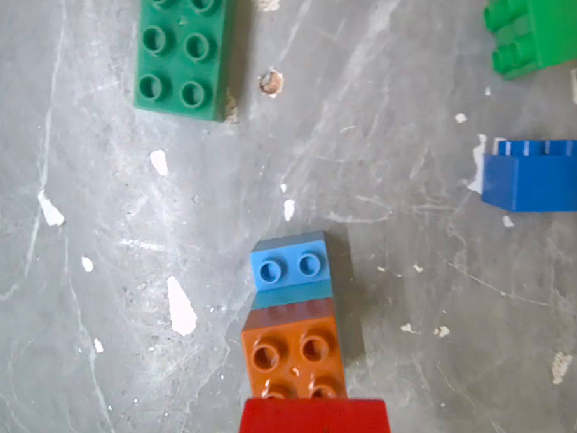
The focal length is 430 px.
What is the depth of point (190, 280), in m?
0.20
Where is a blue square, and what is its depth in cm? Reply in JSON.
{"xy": [540, 174], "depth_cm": 16.1}
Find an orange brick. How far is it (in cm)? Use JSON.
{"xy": [294, 355], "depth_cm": 14.4}
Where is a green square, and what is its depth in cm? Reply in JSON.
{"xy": [537, 18], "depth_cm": 15.1}
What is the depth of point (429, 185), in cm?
19.3
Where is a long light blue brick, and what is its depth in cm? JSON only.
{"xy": [291, 267], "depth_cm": 17.6}
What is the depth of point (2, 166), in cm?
19.4
